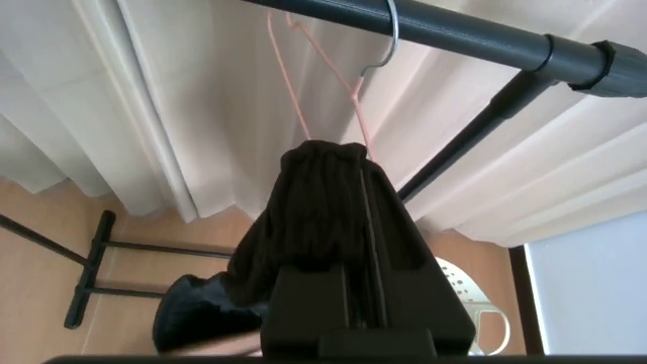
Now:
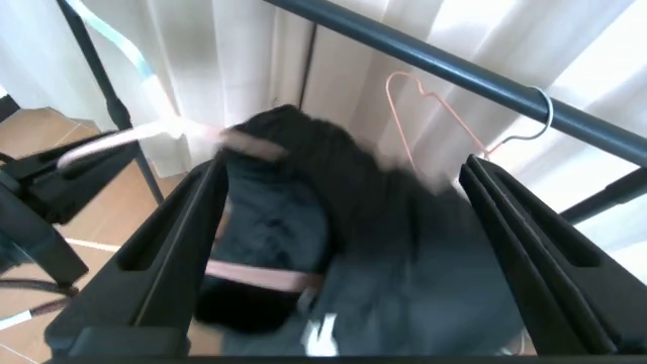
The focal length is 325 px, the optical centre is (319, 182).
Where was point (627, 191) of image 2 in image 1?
[514, 100]
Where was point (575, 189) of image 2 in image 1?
[472, 96]
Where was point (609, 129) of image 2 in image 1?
[479, 29]
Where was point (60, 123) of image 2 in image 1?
out of view
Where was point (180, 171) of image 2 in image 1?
[59, 180]
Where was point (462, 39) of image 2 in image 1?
out of view
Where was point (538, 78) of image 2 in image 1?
out of view
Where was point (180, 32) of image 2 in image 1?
out of view
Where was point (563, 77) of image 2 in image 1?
out of view
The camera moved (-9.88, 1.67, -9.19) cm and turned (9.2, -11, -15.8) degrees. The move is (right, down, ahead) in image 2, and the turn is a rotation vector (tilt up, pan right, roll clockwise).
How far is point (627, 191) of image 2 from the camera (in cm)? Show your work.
In image 1: (514, 100)
Lens distortion: too large to triangulate
Estimated depth ≈ 31.3 cm
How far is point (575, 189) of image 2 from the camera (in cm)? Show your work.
In image 1: (472, 96)
Lens distortion: too large to triangulate
Estimated depth ≈ 65.8 cm
